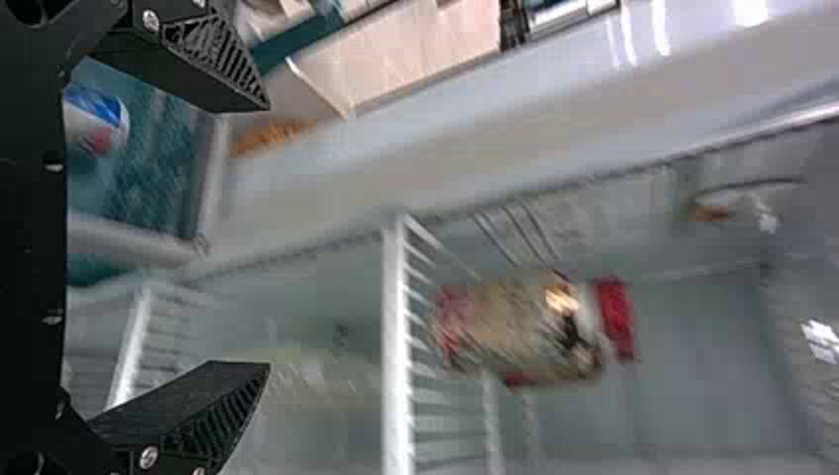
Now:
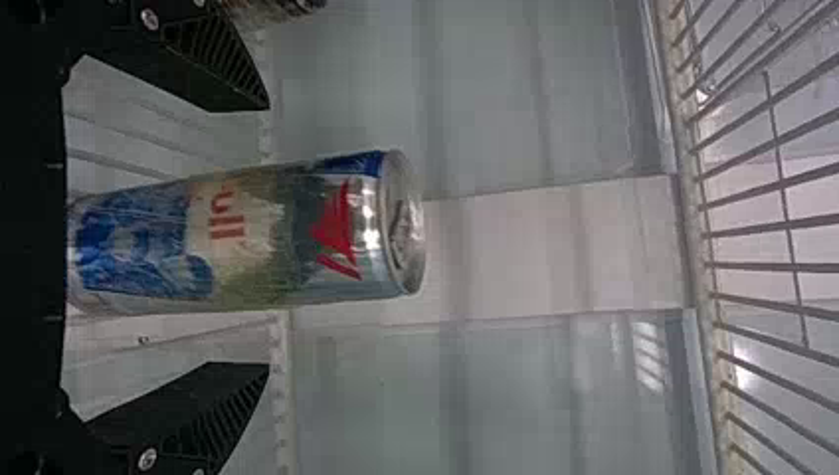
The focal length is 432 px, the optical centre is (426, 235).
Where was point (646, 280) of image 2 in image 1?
out of view
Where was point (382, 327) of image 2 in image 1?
out of view
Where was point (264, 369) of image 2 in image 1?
on the gripper
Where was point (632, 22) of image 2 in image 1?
[766, 342]
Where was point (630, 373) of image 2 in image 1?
out of view
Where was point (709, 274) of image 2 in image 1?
out of view
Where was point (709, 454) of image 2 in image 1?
out of view
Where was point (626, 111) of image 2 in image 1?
[775, 402]
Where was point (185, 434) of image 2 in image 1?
on the gripper
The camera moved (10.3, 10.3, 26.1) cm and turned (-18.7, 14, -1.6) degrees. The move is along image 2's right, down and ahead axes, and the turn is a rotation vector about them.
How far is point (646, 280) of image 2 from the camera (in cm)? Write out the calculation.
In image 1: out of view, so can't triangulate
Depth by eye ≈ 26.6 cm
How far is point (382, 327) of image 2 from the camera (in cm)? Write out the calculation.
In image 1: out of view, so can't triangulate
Depth by eye ≈ 31.9 cm
